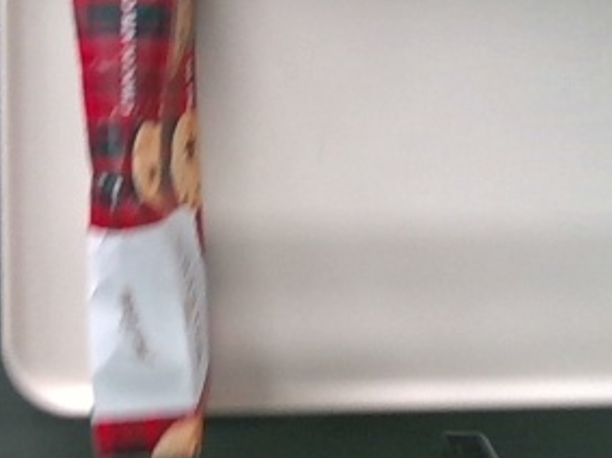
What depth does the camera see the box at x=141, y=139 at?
291 mm
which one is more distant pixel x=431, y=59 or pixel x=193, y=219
pixel x=431, y=59
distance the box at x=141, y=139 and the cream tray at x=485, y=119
162 mm
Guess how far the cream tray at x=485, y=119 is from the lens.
375 mm
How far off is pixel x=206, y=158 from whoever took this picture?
357 mm
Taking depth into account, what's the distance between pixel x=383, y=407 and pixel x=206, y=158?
137 mm
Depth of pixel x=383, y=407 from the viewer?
386 mm
